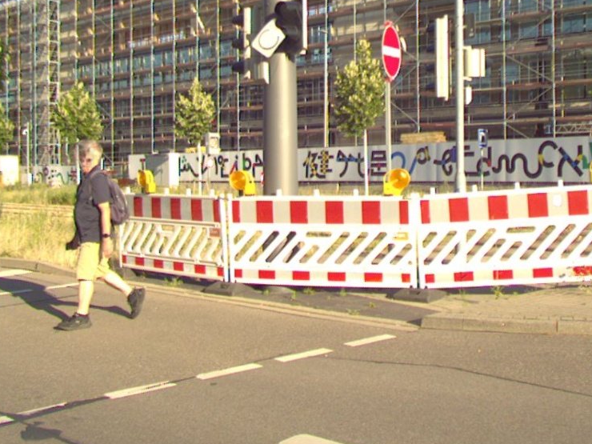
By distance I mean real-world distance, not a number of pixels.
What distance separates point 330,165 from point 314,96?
1151 centimetres

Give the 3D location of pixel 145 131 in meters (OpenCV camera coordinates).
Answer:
(-13.78, -8.11, 73.12)

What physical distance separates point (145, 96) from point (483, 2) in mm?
32374

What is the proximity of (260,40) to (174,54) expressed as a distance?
1074 cm

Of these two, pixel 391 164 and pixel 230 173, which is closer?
pixel 391 164

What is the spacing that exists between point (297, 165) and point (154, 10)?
28.8 m

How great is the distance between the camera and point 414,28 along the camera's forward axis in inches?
2183

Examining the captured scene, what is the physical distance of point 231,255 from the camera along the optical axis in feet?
40.4

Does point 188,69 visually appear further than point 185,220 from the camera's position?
Yes

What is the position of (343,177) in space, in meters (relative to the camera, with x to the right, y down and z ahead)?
(2.89, -2.66, 47.91)

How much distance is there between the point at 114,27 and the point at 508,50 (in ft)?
143

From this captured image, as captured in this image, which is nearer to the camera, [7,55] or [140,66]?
[7,55]

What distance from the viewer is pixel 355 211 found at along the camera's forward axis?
840cm

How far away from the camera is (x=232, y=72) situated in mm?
65003

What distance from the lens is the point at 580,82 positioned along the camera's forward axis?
4318 cm

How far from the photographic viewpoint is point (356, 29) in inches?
2202

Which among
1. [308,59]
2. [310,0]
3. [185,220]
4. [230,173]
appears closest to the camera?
[185,220]

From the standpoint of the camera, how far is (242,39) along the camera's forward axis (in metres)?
64.0

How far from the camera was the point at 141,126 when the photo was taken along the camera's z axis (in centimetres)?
7259

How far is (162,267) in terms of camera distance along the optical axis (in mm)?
9875

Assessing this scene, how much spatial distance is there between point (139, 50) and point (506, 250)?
61.4 m

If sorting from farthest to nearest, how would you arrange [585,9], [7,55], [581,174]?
[585,9], [581,174], [7,55]

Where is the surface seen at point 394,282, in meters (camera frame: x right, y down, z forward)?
(1.03, 0.61, 8.40)
